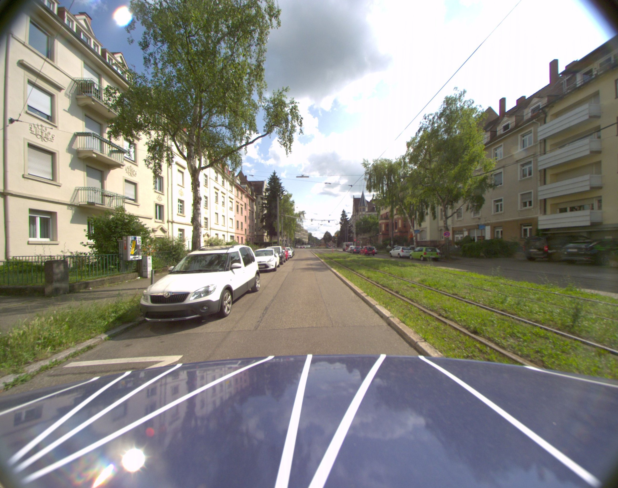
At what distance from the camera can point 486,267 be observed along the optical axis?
54.0 feet

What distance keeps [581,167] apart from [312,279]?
25.5 meters

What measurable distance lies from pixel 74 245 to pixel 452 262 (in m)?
28.3

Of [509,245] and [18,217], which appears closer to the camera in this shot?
[18,217]

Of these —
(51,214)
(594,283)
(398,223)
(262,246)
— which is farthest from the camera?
(398,223)

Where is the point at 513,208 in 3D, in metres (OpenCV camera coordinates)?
(22.81, -4.23, 24.31)

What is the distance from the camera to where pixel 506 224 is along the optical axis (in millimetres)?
25233

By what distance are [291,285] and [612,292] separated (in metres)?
11.6

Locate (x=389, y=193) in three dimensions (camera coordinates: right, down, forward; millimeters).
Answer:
(10081, -6672, 27463)

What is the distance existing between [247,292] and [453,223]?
37.2 m

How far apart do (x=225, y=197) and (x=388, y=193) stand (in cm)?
2617

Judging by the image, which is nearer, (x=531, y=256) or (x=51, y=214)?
(x=51, y=214)

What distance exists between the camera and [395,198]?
88.6ft

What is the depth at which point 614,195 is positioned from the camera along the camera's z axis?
16.4 m

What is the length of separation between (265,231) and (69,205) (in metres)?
45.7

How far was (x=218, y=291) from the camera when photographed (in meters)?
4.64

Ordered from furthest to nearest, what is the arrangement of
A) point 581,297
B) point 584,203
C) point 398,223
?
point 398,223
point 584,203
point 581,297

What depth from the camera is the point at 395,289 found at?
24.4 feet

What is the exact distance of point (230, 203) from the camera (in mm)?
40142

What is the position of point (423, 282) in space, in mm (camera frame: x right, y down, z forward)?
(4565, 1452, 8716)

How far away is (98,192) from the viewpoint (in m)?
14.4

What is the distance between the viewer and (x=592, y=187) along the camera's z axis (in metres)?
17.1
